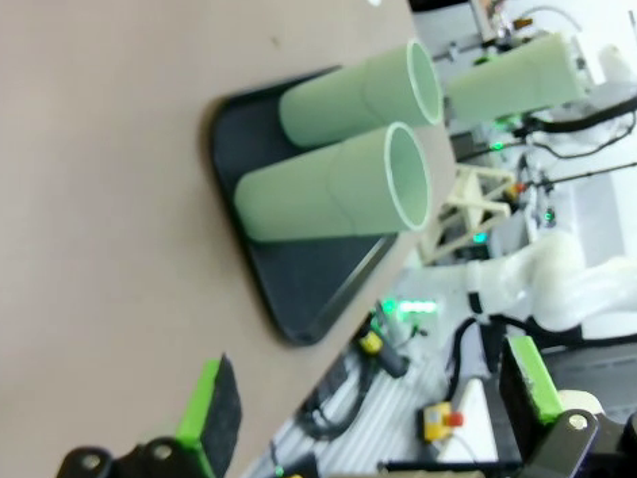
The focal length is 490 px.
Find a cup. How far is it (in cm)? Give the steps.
Position in the image: (356, 99)
Endpoints: (284, 132), (437, 77)
Size in pixels = √((437 - 284)² + (132 - 77)²) = 163 px
Actual size ≈ 17.4 cm
Distance from the camera = focal length · actual size / size in pixels = 490 · 17.4 / 163 = 52.3 cm
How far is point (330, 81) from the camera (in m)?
0.499
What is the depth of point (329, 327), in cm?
51.3
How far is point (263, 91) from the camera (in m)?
0.493
